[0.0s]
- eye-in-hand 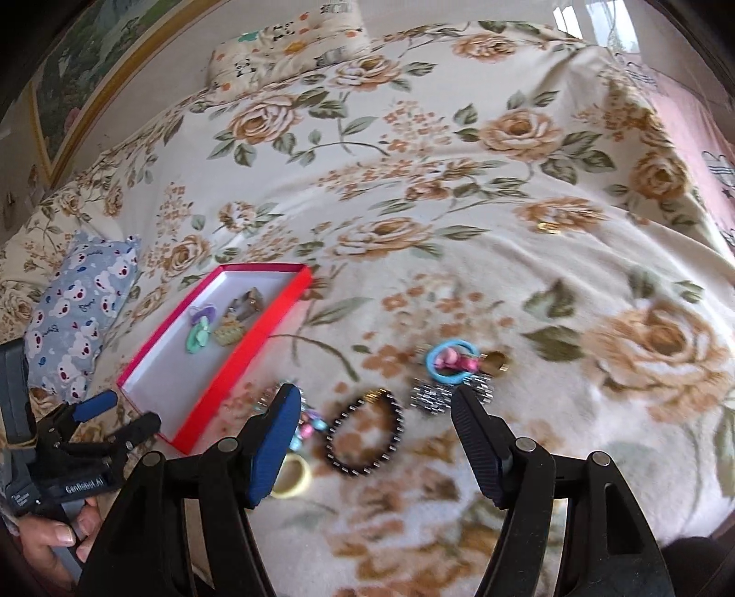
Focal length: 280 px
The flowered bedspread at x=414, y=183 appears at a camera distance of 50.2cm.
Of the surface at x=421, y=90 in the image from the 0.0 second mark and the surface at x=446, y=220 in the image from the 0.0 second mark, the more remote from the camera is the surface at x=421, y=90 in the image from the 0.0 second mark.
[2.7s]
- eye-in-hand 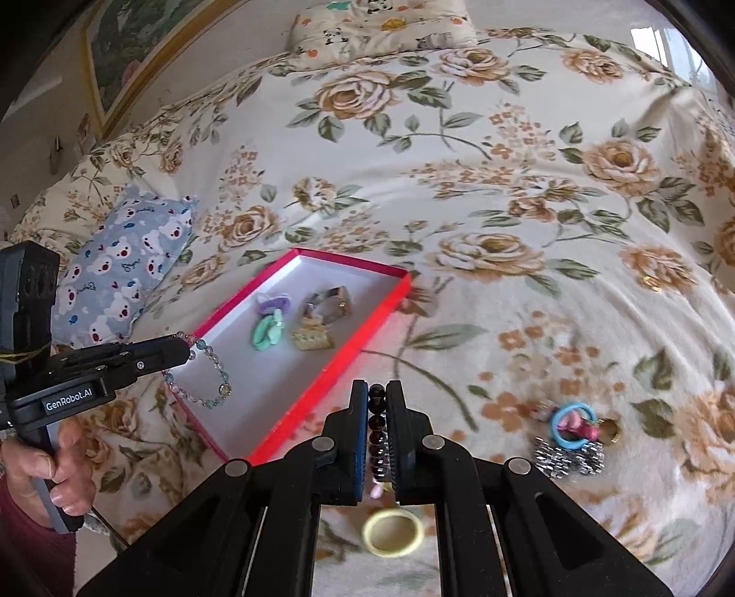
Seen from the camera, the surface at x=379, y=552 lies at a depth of 13.4cm.
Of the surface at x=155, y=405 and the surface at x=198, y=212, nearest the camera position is the surface at x=155, y=405.
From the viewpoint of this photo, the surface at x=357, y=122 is 49.1cm away.
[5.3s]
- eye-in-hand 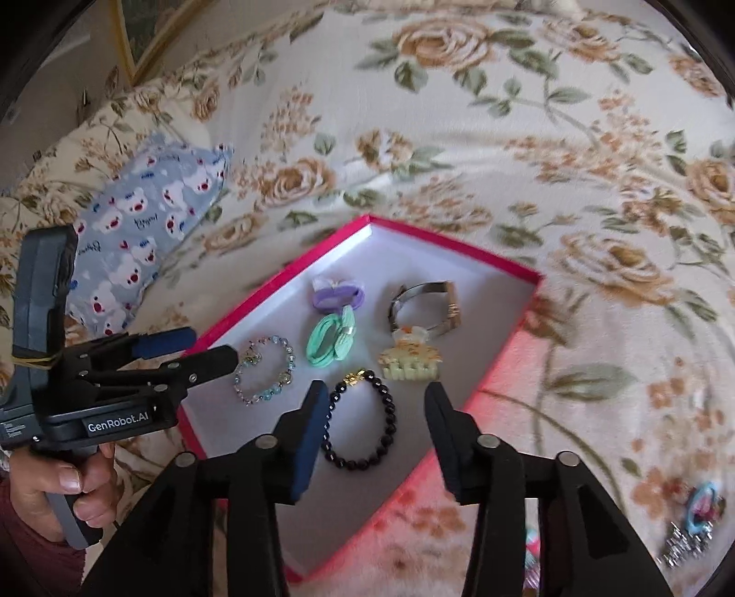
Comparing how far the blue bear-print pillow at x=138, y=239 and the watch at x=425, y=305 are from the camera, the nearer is the watch.
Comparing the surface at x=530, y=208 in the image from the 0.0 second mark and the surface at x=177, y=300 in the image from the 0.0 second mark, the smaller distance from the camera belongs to the surface at x=530, y=208 in the image from the 0.0 second mark.
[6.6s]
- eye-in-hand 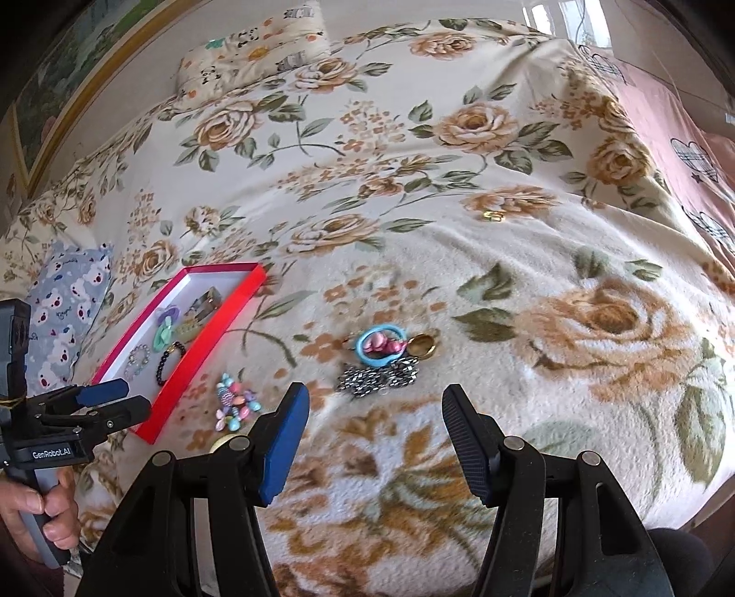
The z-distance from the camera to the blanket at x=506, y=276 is 25.1cm.
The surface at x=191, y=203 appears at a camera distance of 55.6cm.
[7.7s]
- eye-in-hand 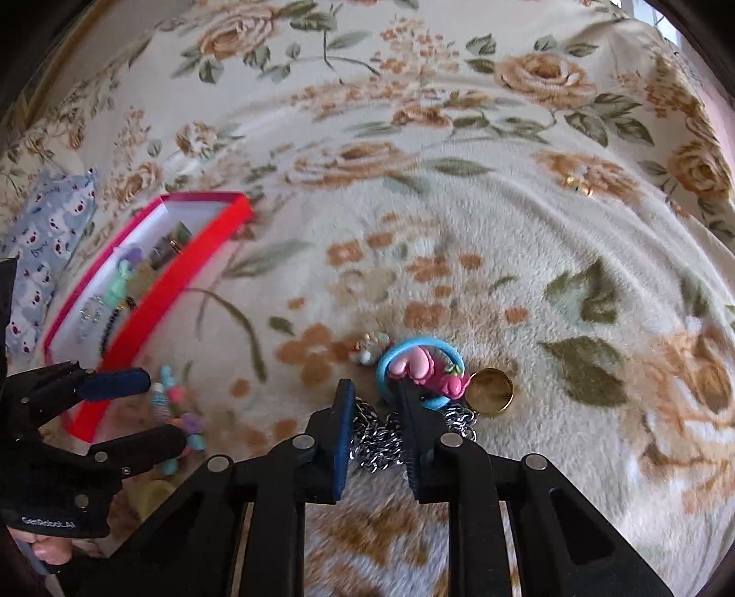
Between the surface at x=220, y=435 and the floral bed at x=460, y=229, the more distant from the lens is the floral bed at x=460, y=229.
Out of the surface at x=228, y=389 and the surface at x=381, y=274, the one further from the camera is the surface at x=381, y=274.
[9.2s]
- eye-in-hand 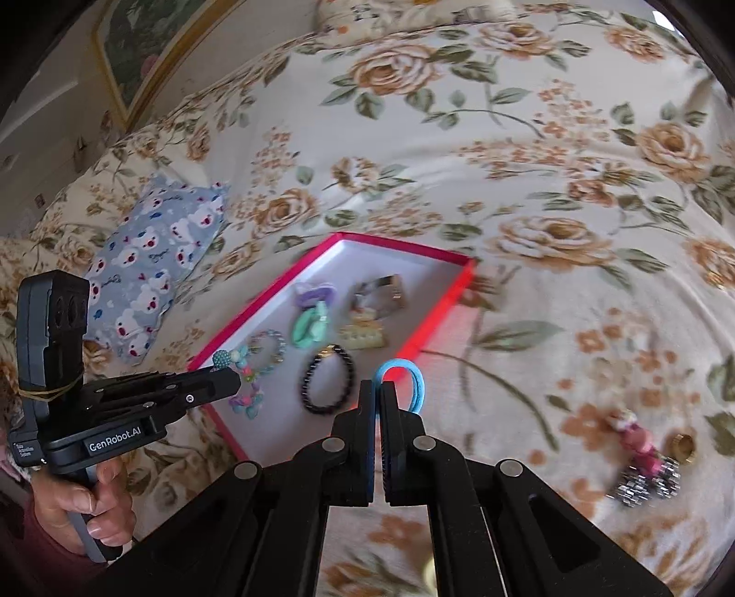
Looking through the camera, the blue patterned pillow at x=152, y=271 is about 51.6cm away.
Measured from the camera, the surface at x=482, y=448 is 16.4cm away.
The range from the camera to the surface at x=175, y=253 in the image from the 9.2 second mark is 57.7cm.
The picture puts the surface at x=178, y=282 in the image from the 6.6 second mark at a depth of 43.7cm.
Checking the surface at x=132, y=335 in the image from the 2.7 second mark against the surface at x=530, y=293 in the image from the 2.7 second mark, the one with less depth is the surface at x=530, y=293 in the image from the 2.7 second mark.
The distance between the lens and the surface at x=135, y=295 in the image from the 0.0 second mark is 61.9cm.
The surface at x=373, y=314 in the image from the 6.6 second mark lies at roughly 26.6cm from the camera.
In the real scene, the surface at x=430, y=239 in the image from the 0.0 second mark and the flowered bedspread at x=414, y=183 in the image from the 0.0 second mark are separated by 21.0cm, point to point.
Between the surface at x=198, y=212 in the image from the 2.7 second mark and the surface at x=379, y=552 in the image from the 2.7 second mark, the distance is 87.0cm.
